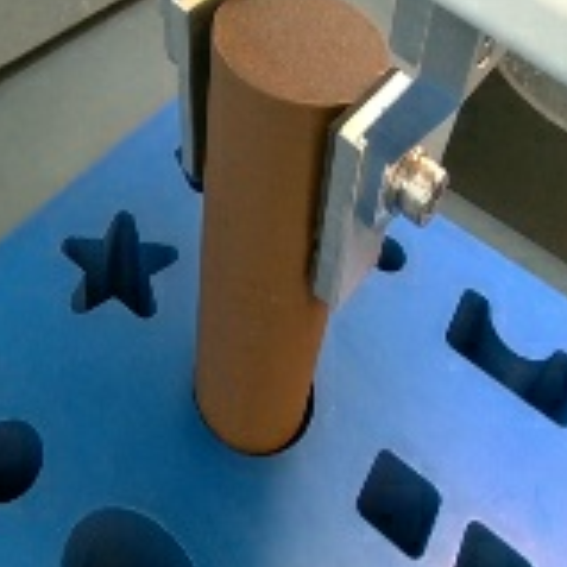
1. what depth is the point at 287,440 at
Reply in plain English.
Somewhere near 7 in.
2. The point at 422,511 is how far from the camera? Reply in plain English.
I'd estimate 8 in.
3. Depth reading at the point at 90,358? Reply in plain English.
Its depth is about 7 in.
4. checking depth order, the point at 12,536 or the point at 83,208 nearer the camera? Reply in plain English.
The point at 12,536 is the nearer one.
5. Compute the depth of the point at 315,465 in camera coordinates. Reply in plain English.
That's 7 in.
